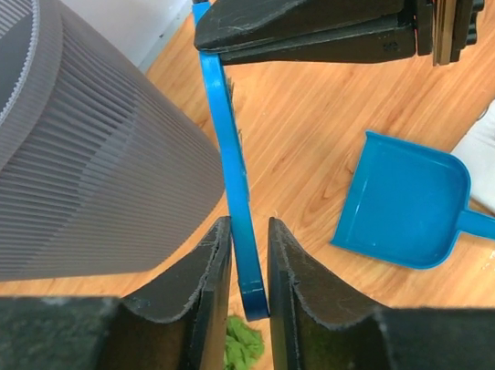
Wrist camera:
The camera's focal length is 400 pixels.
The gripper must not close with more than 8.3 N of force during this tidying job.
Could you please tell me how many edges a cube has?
A cube has twelve edges.

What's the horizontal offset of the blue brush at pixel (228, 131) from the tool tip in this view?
8 mm to the left

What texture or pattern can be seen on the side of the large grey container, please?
Fine, closely spaced lines

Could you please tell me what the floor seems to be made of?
Wood or wood-look laminate

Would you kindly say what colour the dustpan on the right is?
Blue

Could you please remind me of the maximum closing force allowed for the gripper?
8.3 N

